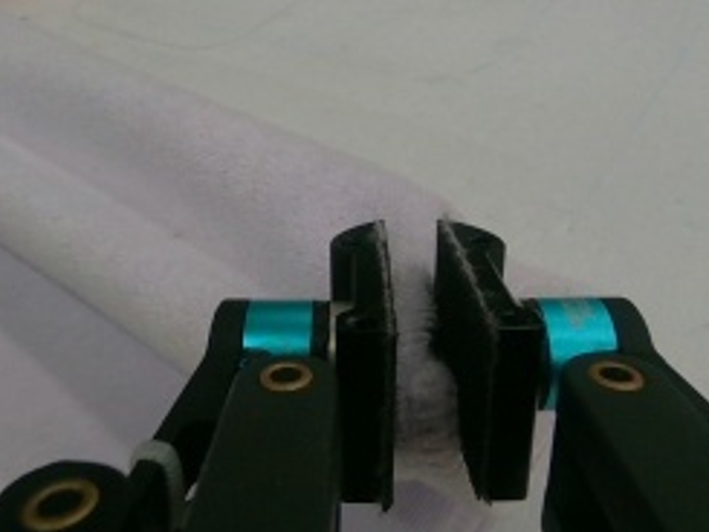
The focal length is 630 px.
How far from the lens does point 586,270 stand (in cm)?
20.0

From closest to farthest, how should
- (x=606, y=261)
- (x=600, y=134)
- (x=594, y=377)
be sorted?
1. (x=594, y=377)
2. (x=606, y=261)
3. (x=600, y=134)

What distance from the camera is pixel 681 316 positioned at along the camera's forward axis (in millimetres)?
184

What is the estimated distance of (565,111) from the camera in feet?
0.848

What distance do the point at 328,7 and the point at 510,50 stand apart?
0.377 ft

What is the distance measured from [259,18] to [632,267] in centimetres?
25.3

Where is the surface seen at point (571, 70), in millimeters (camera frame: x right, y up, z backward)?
(97, 87, -279)

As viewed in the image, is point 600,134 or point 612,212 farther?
point 600,134

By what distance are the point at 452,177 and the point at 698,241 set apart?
0.086m

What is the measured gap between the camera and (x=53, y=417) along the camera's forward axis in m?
0.184

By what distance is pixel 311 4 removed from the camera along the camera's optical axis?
360mm

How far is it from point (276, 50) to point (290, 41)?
0.035ft

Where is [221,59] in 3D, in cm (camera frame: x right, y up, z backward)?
(-7.0, 10.8, -32.6)

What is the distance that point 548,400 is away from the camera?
7.8 centimetres

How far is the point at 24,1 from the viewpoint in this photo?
41.8cm

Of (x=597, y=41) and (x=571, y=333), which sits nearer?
(x=571, y=333)

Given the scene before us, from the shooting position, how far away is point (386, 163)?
0.247 m

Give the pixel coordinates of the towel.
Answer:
[68, 198]
